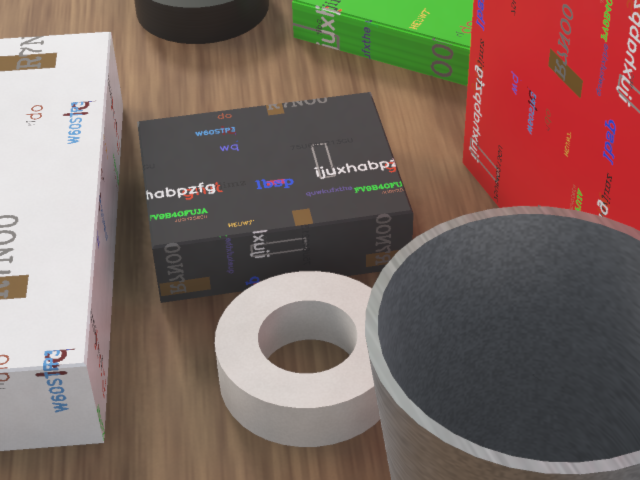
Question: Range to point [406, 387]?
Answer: Somewhere near 327 millimeters.

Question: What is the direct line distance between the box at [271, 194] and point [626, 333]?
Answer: approx 156 millimeters

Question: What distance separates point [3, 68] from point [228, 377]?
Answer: Roughly 171 millimeters in a straight line.

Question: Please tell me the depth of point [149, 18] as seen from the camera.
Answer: 562 millimeters or so.

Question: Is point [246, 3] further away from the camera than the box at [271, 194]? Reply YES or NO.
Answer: YES

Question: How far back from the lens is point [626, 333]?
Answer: Approximately 326 millimeters.

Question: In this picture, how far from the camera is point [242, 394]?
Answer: The camera is 389 millimeters from point [242, 394].

